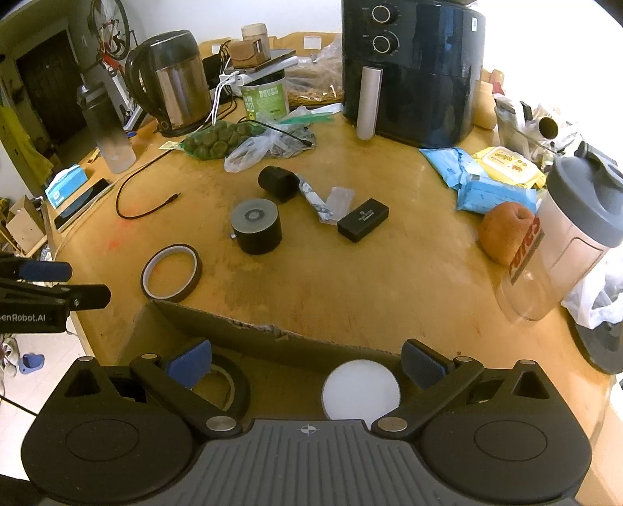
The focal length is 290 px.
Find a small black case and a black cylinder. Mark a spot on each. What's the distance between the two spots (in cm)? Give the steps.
Small black case: pixel (363, 219), depth ≈ 35.1 cm
Black cylinder: pixel (256, 225), depth ≈ 32.6 cm
Gap in the image plane ≈ 12.6 cm
Depth gap = 35.1 - 32.6 = 2.5 cm
Total distance = √(gap in the image plane² + depth gap²) = √(12.6² + 2.5²) = 12.8 cm
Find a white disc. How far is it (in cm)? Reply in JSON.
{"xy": [359, 389], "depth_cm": 18.3}
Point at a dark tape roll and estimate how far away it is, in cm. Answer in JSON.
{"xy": [233, 383], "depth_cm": 23.6}
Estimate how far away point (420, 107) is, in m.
0.412
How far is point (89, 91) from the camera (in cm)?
37.6
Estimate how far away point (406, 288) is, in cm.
30.6
